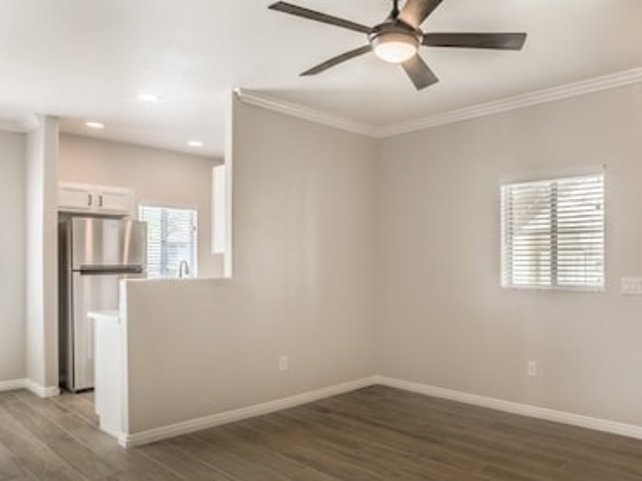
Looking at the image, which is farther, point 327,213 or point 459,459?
point 327,213

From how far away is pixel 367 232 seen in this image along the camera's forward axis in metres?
5.74

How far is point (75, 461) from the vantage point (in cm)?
376

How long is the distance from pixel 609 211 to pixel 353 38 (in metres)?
2.40

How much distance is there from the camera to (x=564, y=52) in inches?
135

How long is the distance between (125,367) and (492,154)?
11.9 feet

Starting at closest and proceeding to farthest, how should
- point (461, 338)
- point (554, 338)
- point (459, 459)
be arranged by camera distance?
1. point (459, 459)
2. point (554, 338)
3. point (461, 338)

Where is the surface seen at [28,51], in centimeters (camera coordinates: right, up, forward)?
(-199, 131, 391)

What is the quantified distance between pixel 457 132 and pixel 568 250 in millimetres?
1642

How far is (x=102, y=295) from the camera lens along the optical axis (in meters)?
6.10

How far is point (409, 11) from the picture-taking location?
2.36 metres

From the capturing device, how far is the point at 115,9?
126 inches

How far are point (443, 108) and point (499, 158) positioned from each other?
2.45 ft

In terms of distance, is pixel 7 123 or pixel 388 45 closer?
pixel 388 45

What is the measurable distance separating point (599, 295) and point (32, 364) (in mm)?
5767

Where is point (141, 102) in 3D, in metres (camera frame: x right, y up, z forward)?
(-1.65, 1.29, 5.14)

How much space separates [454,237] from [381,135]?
153 cm

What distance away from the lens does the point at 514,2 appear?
2785 millimetres

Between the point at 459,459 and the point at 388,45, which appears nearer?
the point at 388,45

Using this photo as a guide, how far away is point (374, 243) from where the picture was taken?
5798 millimetres

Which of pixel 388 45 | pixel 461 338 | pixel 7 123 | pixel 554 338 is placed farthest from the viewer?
pixel 7 123

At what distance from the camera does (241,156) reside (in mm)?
4689

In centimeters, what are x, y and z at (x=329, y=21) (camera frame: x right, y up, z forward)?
(5, 101, 239)
